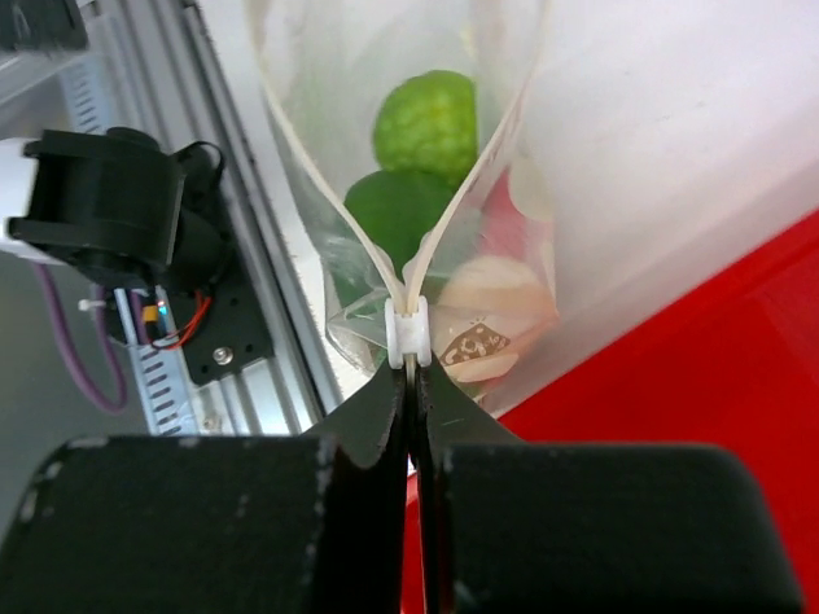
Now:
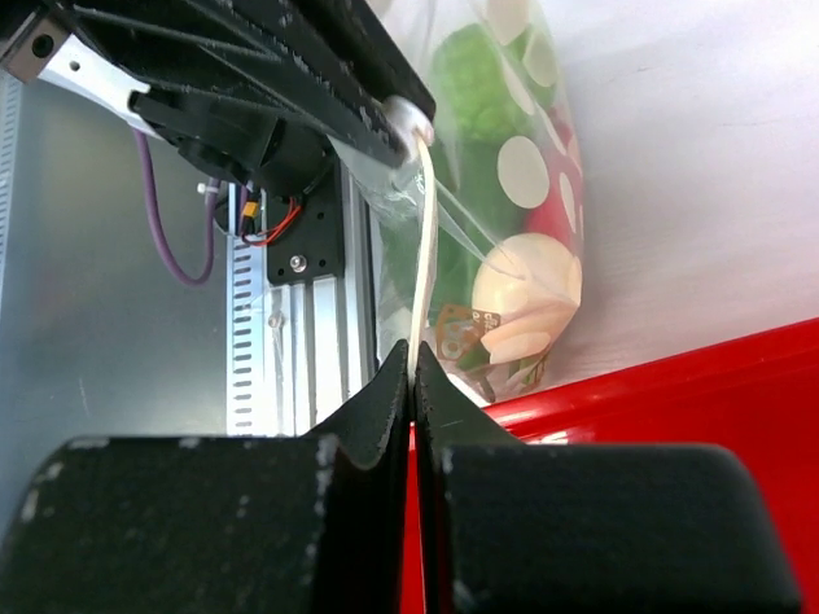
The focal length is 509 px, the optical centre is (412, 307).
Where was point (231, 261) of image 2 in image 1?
[140, 373]
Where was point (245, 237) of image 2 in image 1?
[153, 343]
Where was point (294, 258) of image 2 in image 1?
[218, 351]
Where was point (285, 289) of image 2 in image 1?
[214, 386]
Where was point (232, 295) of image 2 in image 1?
[152, 410]
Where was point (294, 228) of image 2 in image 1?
[208, 321]
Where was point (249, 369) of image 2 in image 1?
hidden
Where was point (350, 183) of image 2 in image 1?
[256, 263]
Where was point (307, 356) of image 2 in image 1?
hidden
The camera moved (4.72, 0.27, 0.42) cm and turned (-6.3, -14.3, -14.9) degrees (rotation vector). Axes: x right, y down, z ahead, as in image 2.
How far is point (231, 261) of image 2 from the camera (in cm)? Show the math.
Same point in image 1: (140, 373)
Lens distortion: small
Without the rotation = (140, 373) rotated by (6.3, 14.3, 14.9) degrees = (286, 264)
Shift in x = 286 - 231 = 55 px
Pixels from centre = 286 - 412 = -126 px
Depth = (focal length * move right - pixels from centre * move ahead) / shift = (509 * 4.72 - (-126) * 0.42) / 55 = (2402.48 - (-52.92)) / 55 = 2455.4 / 55 = 44.6 cm
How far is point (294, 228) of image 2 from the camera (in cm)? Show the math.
Same point in image 1: (208, 321)
Lens distortion: small
Without the rotation = (208, 321) rotated by (6.3, 14.3, 14.9) degrees = (352, 232)
Shift in x = 352 - 294 = 58 px
Pixels from centre = 352 - 412 = -60 px
Depth = (focal length * move right - pixels from centre * move ahead) / shift = (509 * 4.72 - (-60) * 0.42) / 58 = (2402.48 - (-25.2)) / 58 = 2427.68 / 58 = 41.9 cm
